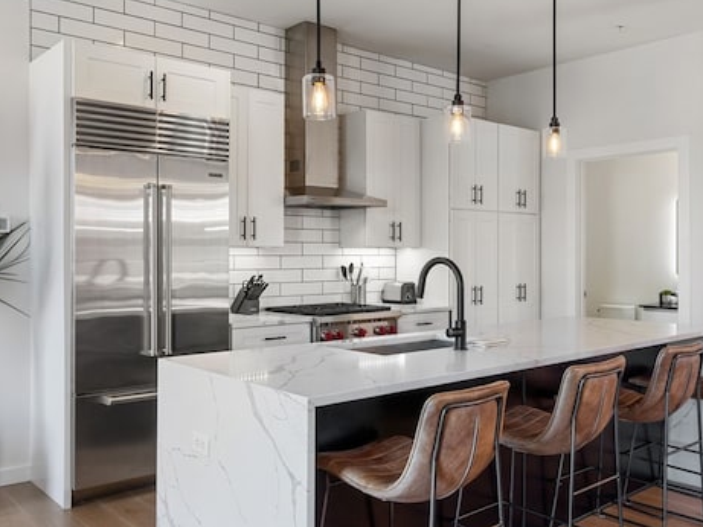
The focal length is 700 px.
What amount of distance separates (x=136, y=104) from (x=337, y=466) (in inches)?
99.4

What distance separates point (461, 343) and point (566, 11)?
3.01 metres

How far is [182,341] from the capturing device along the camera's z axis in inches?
159

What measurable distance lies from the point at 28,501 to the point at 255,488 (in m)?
2.14

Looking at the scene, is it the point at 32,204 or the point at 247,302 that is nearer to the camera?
the point at 32,204

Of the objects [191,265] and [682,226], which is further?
[682,226]

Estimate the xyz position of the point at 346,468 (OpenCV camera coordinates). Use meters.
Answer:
(-0.01, 0.64, 2.19)

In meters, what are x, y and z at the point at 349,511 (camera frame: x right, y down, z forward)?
(-0.01, 0.87, 2.46)

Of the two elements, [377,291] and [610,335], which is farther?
[377,291]

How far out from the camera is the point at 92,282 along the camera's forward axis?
371 cm

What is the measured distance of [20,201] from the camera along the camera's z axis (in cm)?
397

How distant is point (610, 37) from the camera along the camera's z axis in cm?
542

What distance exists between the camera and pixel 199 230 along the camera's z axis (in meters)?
4.08

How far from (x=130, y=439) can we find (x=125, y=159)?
5.08ft

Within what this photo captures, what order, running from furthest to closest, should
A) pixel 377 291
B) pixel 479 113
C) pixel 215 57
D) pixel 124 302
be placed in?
pixel 479 113, pixel 377 291, pixel 215 57, pixel 124 302

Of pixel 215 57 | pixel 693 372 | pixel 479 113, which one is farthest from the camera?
pixel 479 113

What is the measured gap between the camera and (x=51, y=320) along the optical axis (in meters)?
3.79

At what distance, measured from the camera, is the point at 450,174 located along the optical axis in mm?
5493

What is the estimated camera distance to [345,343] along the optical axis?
3061mm

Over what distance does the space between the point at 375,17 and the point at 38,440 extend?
3485 mm

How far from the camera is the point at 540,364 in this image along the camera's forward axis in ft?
8.81

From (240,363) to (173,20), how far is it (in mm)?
2933

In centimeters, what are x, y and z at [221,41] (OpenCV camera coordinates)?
(-90, -153, 482)
